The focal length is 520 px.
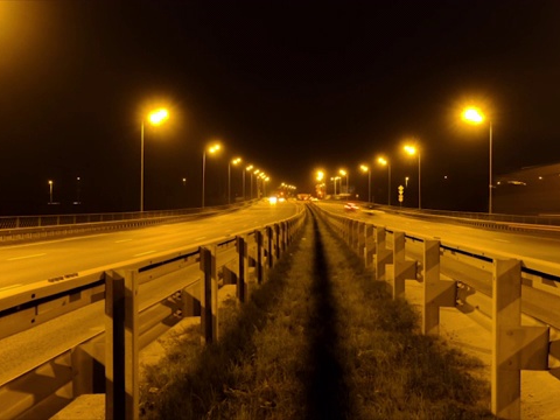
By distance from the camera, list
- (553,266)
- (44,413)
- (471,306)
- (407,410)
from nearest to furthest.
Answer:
(44,413), (553,266), (407,410), (471,306)

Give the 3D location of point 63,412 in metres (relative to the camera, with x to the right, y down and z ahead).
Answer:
(-1.90, 1.79, 4.69)

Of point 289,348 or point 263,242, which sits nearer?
point 289,348

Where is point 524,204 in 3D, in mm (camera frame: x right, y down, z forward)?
(21382, -453, 44265)

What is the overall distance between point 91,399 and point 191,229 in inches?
1462

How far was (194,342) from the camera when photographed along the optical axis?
6.58 meters

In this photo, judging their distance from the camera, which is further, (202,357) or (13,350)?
(13,350)

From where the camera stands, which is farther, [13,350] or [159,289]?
[13,350]

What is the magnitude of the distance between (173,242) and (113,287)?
23.6 meters

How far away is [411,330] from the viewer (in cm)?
687

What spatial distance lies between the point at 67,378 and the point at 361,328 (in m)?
4.85

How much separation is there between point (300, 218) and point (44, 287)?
118 feet

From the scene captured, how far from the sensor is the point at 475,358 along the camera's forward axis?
5.69m

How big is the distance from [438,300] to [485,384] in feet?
4.65

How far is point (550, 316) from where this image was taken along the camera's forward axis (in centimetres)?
866

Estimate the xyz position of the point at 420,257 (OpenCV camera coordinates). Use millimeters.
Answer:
(3912, 1316, 14230)

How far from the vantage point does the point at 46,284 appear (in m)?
2.93

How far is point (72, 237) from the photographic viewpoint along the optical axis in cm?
3130

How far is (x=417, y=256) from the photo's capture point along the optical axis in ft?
45.5

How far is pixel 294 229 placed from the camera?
2842 centimetres

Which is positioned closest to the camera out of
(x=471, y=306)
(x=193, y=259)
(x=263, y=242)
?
(x=471, y=306)

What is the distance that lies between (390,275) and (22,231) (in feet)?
74.5

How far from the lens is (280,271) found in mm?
13364
